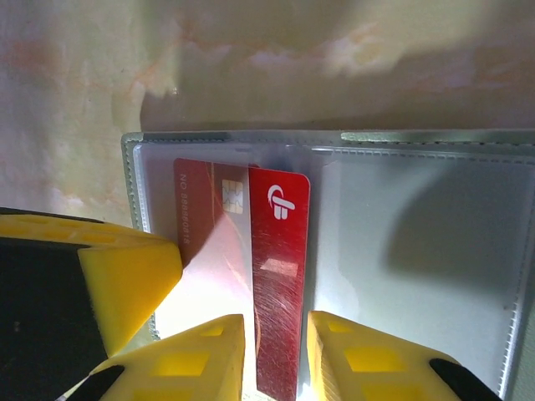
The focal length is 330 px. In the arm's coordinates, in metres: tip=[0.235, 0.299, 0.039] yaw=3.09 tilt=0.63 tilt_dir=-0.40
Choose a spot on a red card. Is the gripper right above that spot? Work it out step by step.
Red card: pixel (280, 276)
Where the gripper would land: (300, 306)
Offset right in the picture ≈ -0.007 m
Offset up in the picture ≈ 0.010 m
Picture right, in the arm's axes = (cos(yaw), sin(yaw)) = (cos(3.09), sin(3.09)) = (-0.999, 0.052)
Picture up, in the arm's axes = (-sin(yaw), cos(yaw)) = (-0.052, -0.999)
Move = offset right × picture right + offset up × picture up = -0.007 × (-0.999, 0.052) + 0.010 × (-0.052, -0.999) = (0.006, -0.010) m
Target = tip + move = (0.235, 0.299) + (0.006, -0.010) = (0.241, 0.289) m
Distance to move = √(0.006² + (-0.010)²) = 0.012 m
Lined up (within 0.02 m)? 0.012 < 0.02, so yes
